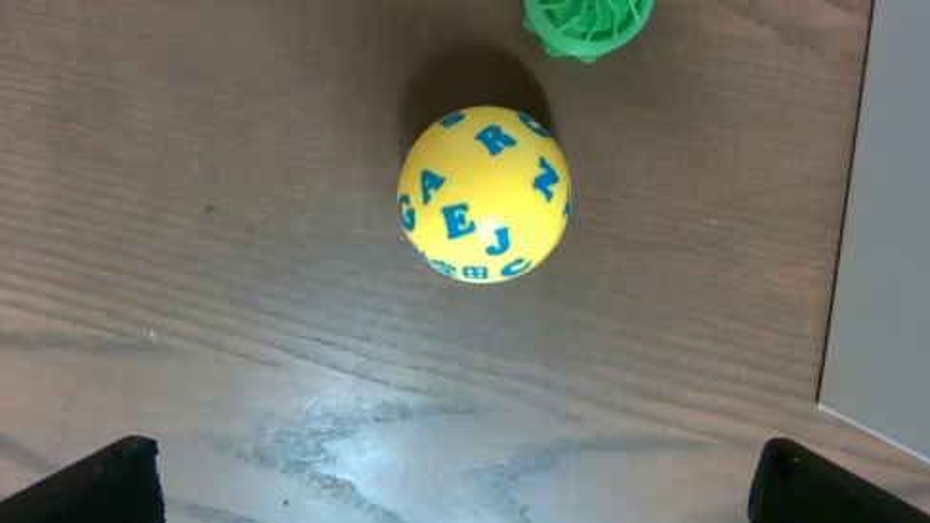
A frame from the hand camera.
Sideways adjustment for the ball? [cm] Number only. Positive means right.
+1.3
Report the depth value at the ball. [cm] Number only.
20.8
